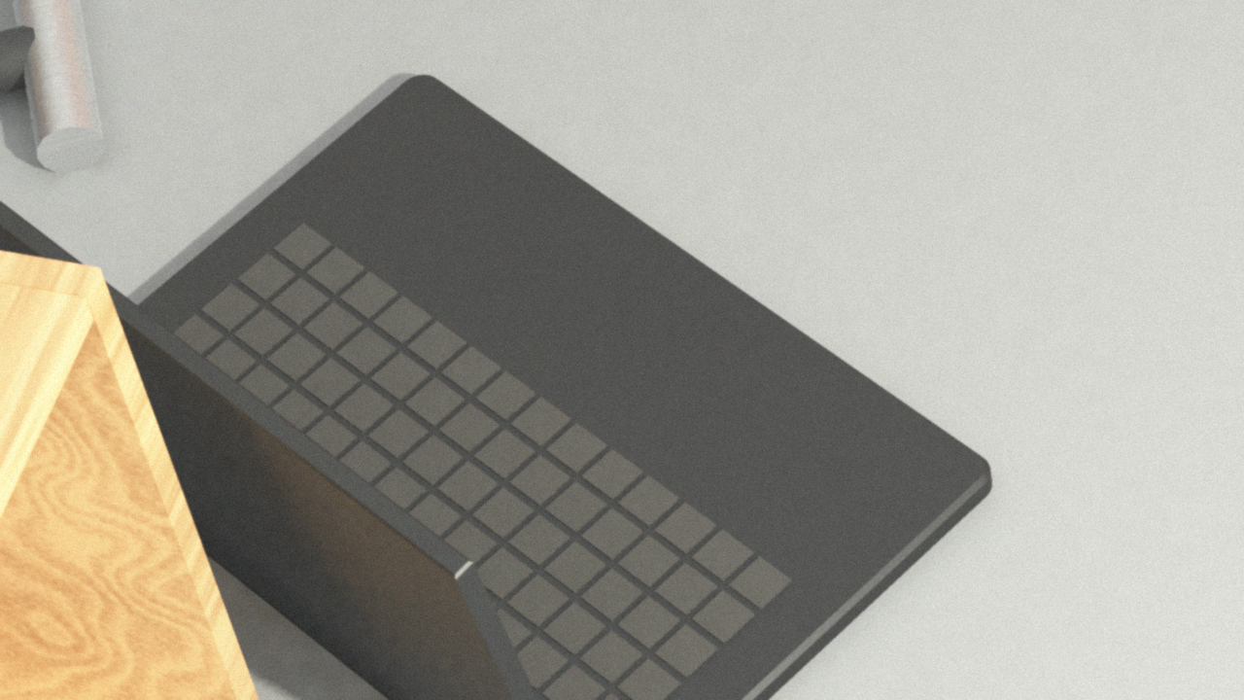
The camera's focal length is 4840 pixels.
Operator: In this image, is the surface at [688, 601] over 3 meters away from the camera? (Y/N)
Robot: N
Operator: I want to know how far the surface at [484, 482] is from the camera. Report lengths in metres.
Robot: 1.78
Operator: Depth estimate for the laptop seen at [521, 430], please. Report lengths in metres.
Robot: 1.79
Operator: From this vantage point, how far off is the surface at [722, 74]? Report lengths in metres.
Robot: 1.90
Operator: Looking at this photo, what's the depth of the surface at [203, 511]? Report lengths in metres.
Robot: 1.73
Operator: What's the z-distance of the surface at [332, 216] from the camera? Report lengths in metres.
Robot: 1.87
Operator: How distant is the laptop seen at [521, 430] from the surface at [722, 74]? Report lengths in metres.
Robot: 0.19
